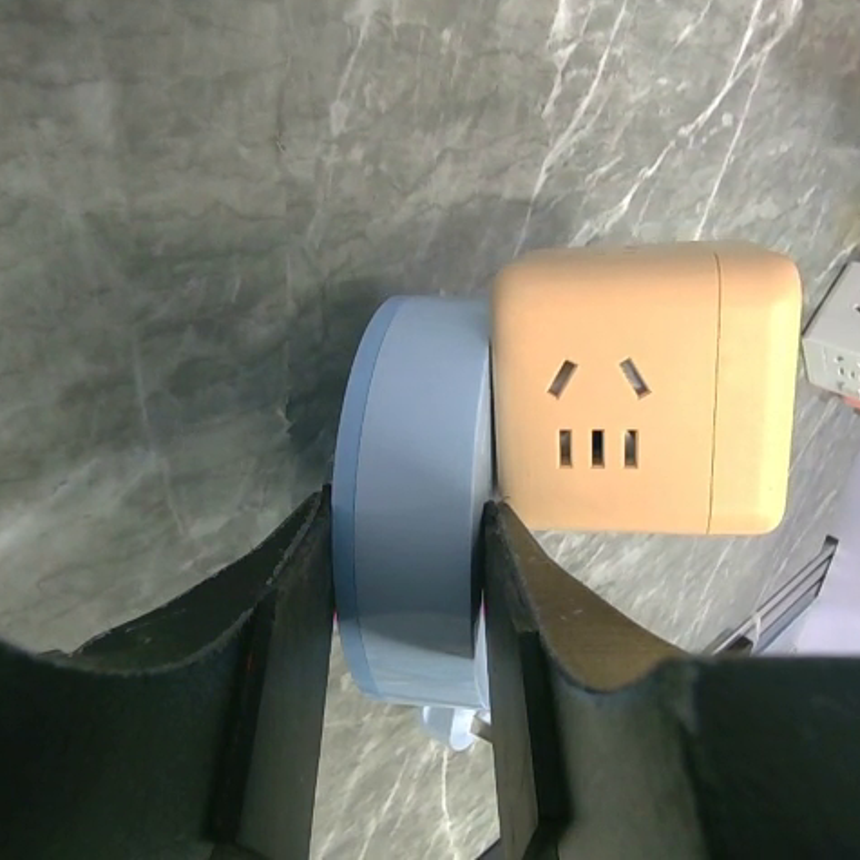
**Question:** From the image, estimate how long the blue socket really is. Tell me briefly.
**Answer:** around 8.6 cm

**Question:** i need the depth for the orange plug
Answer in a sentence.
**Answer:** It's roughly 13.4 cm from the lens.

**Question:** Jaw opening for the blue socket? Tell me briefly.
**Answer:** About 2.8 cm, judging by the image.

